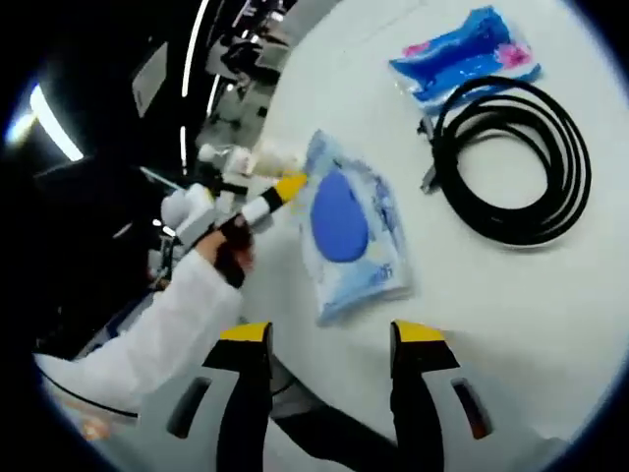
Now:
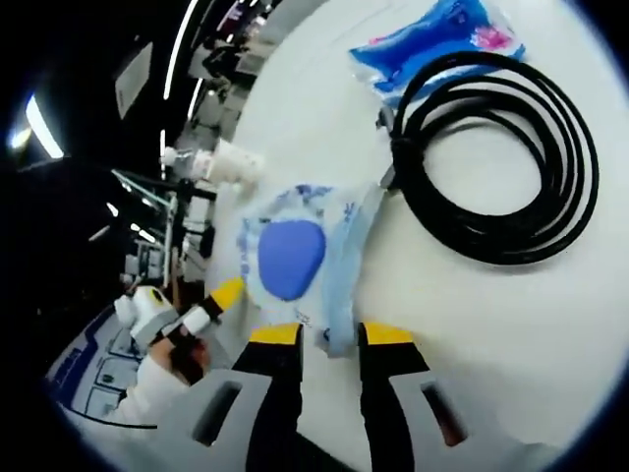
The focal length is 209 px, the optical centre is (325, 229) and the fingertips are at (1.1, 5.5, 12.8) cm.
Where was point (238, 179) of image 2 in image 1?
[280, 174]
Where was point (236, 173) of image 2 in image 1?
[278, 169]
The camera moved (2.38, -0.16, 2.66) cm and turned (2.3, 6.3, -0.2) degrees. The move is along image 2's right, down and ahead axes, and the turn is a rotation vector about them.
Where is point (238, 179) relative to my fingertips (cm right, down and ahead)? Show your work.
In image 1: (280, 174)
Lens distortion: too large to triangulate
Estimated depth ≈ 29.2 cm
Right of the camera ≈ -13.4 cm
Down from the camera ≈ -7.7 cm
From the fingertips = (right, down, depth) - fingertips = (-13.4, -7.7, 29.2) - (1.1, 5.5, 12.8) = (-14.5, -13.2, 16.4) cm
Between the fingers? no
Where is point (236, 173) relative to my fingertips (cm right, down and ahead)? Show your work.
In image 1: (278, 169)
Lens distortion: too large to triangulate
Estimated depth ≈ 28.5 cm
Right of the camera ≈ -13.5 cm
Down from the camera ≈ -8.4 cm
From the fingertips = (right, down, depth) - fingertips = (-13.5, -8.4, 28.5) - (1.1, 5.5, 12.8) = (-14.6, -13.9, 15.7) cm
Between the fingers? no
